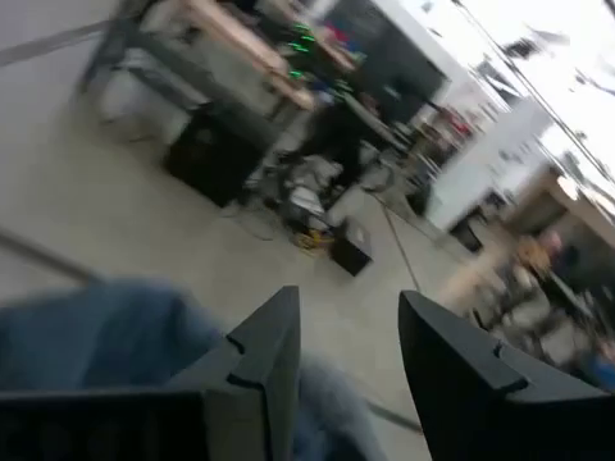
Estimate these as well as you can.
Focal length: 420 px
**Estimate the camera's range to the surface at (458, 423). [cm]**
7.1 centimetres

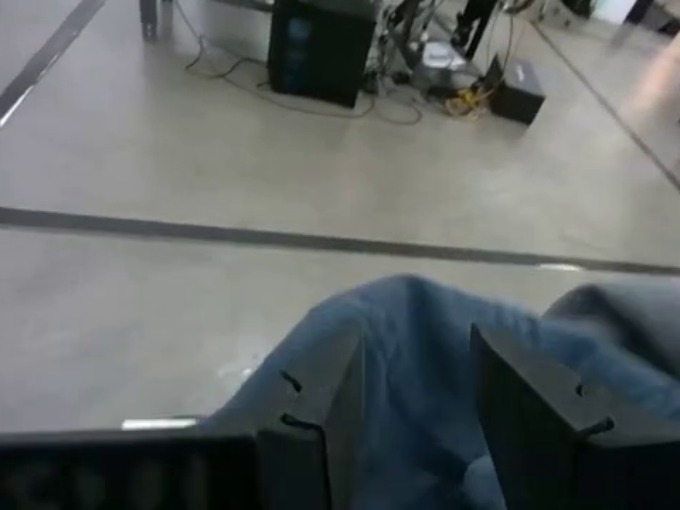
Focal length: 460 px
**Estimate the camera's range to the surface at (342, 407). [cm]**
7.2 centimetres

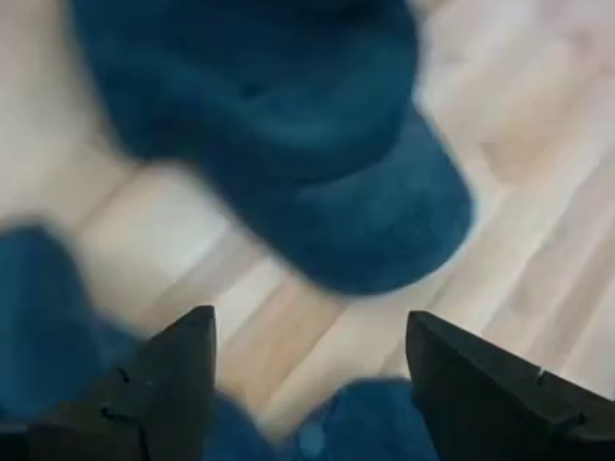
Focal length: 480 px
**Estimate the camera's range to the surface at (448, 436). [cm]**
8.7 centimetres

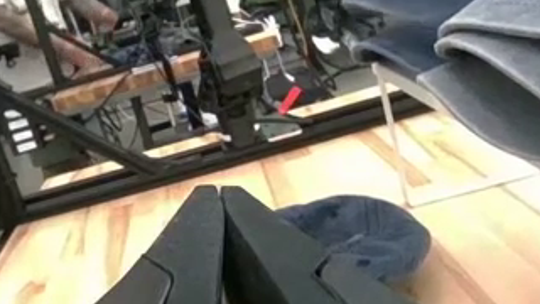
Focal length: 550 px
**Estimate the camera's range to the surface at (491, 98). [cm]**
29.5 centimetres

